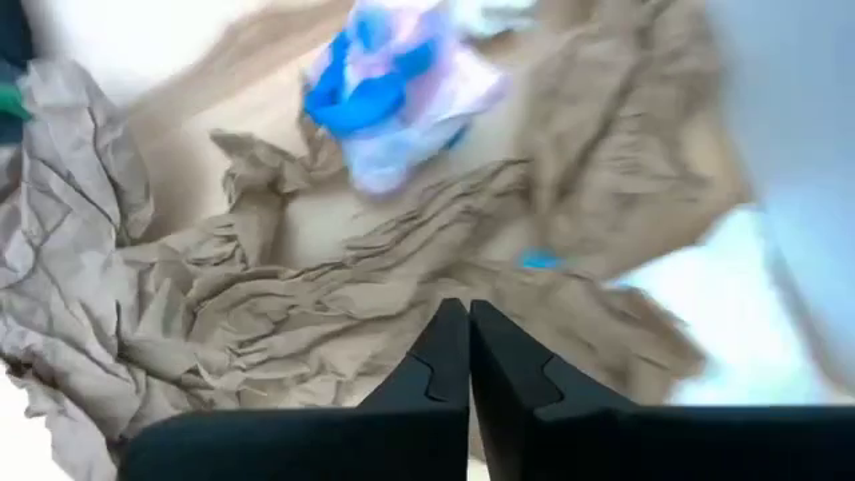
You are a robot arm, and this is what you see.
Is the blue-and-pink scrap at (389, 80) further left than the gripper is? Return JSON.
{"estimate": true}
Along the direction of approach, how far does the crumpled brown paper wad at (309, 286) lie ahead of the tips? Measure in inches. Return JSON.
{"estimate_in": 1.2}
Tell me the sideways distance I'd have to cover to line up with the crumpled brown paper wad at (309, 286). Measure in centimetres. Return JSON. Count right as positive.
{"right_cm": -5.0}
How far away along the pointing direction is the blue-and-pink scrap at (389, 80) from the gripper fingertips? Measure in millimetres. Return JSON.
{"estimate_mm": 27}
